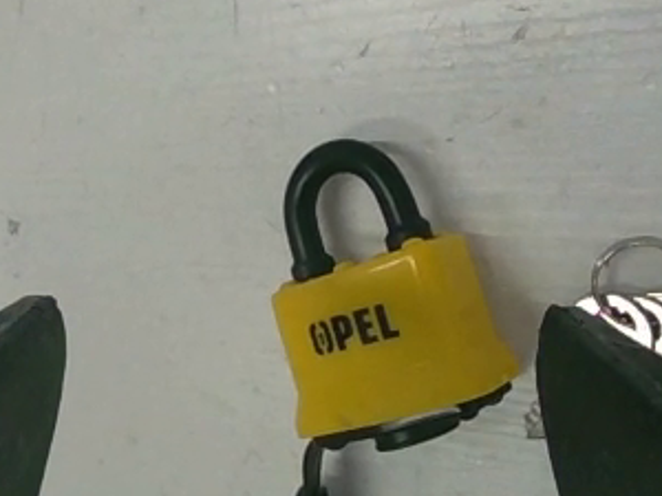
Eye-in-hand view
Camera distance of the yellow padlock @ (393, 327) (millimeters)? Digits only. 201
I'm checking: point (521, 397) further than 150 mm from the camera? Yep
point (259, 254) or point (546, 87) nearer to camera point (546, 87)
From the camera's point of view, is point (599, 391) more than 82 mm away? Yep
What's the camera's distance to point (325, 263) (millimeters)? Digits only. 223
